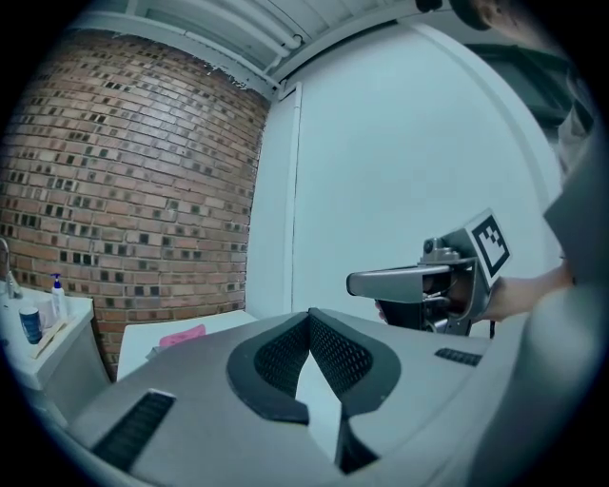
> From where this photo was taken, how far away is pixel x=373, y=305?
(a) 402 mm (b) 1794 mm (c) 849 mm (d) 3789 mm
(a) 402 mm
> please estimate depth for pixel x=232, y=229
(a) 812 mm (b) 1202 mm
(a) 812 mm
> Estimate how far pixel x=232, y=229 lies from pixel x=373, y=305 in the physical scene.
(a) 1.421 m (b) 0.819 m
(b) 0.819 m
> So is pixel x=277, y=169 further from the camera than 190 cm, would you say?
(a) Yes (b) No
(b) No
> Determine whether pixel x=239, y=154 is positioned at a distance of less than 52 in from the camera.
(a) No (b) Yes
(b) Yes
